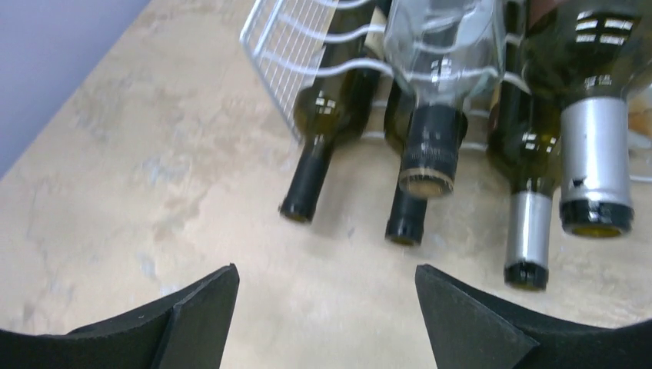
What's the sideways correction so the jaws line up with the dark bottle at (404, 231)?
For the dark bottle at (404, 231): 59 mm right.
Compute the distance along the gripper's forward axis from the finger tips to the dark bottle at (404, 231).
Roughly 84 mm.
